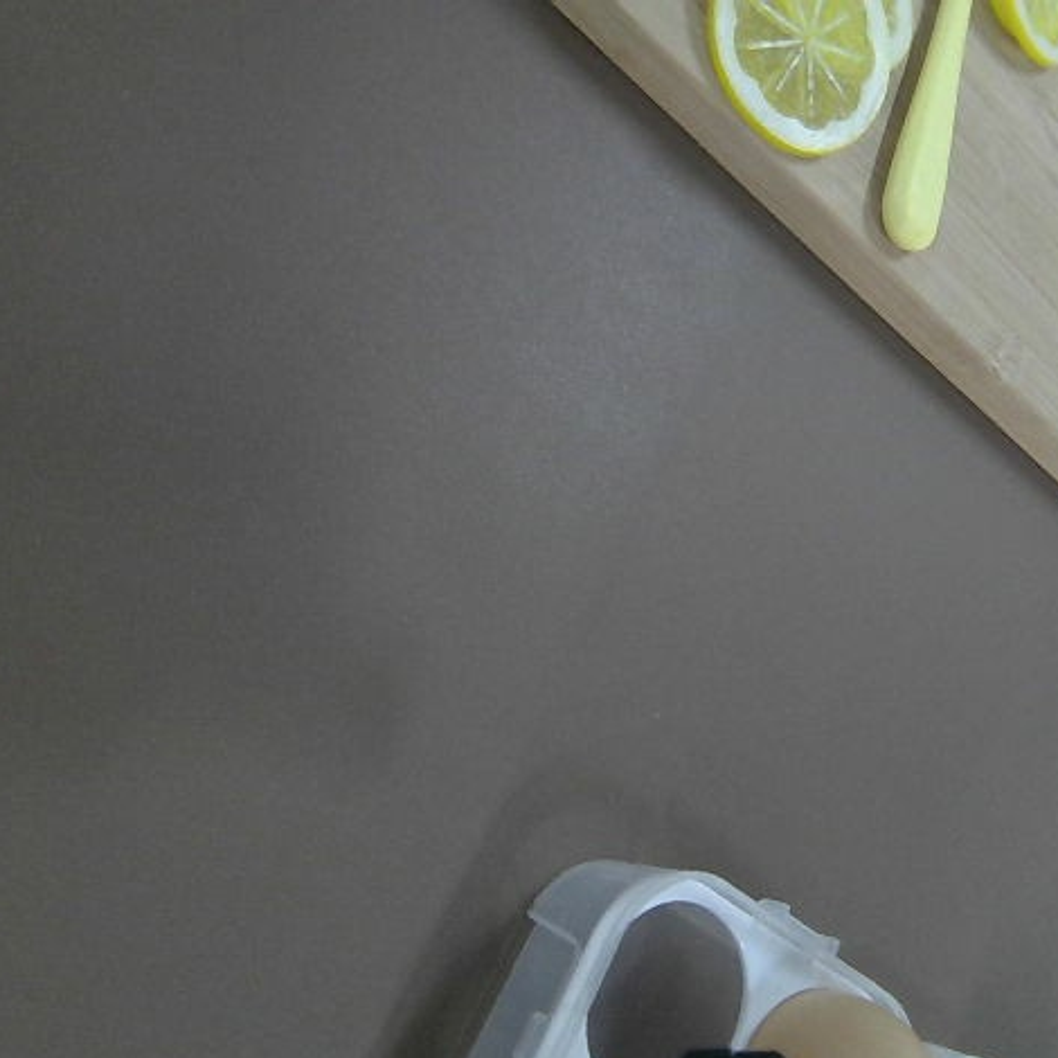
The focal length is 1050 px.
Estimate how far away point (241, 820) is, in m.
0.206
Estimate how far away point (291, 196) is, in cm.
22.5
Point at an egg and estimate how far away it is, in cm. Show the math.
Pixel: (831, 1034)
Edge pixels: (752, 1035), (915, 1035)
Size in pixels = 915 - 752 = 163 px
True size ≈ 3.6 cm
Distance = focal length × true size / size in pixels = 1050 × 3.6 / 163 = 23.2 cm
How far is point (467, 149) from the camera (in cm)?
25.2
